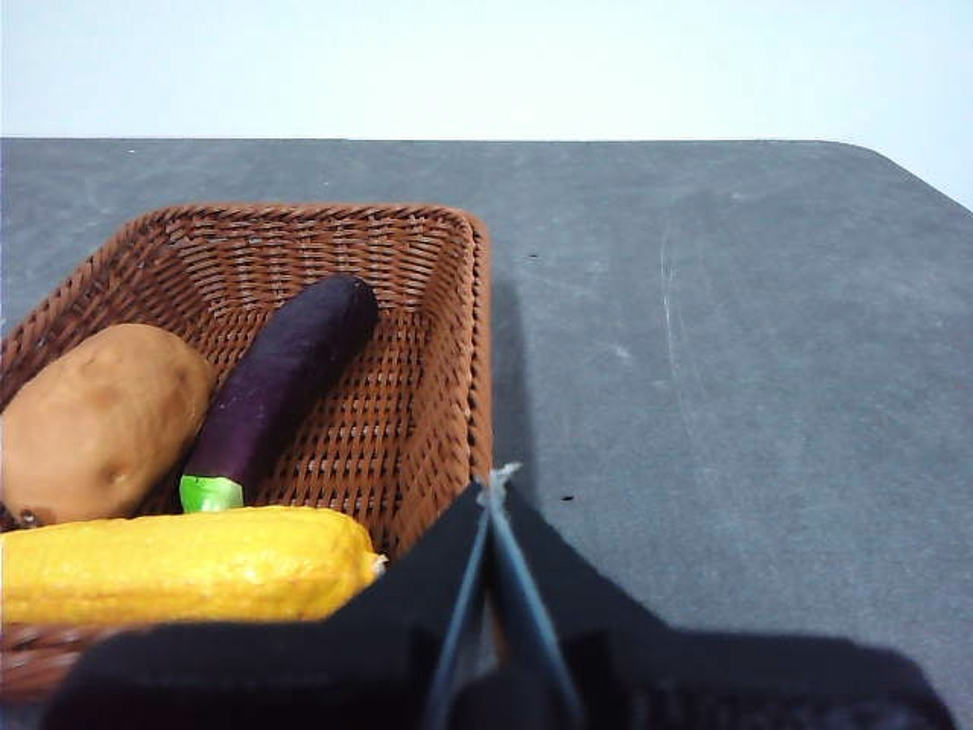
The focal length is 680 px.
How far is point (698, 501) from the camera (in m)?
0.292
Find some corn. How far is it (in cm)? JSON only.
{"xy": [184, 564], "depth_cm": 20.0}
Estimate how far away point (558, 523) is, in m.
0.280
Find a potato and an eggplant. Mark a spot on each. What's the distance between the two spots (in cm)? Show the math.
Potato: pixel (99, 418), depth ~ 23.0 cm
Eggplant: pixel (282, 388), depth ~ 29.2 cm
Gap across the image ~ 4.2 cm
Depth gap = 29.2 - 23.0 = 6.2 cm
Straight-line distance = sqrt(gap across the image**2 + depth gap**2) = sqrt(4.2**2 + 6.2**2) = 7.5 cm
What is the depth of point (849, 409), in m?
0.344
